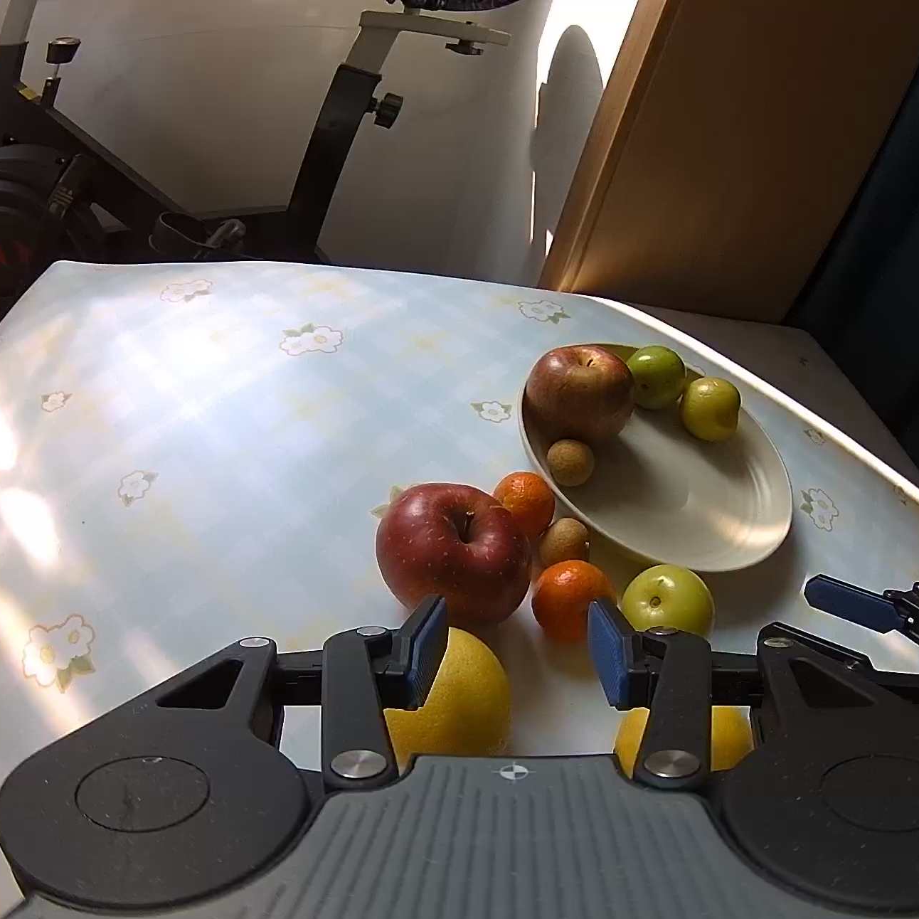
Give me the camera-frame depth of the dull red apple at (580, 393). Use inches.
11.5 in or so.
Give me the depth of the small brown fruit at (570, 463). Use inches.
11.7 in or so.
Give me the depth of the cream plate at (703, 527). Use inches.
12.6 in or so.
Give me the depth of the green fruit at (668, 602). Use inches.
9.2 in or so.
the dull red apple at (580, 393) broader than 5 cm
Yes.
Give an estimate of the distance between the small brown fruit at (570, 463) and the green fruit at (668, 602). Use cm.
I'd say 10.0 cm.
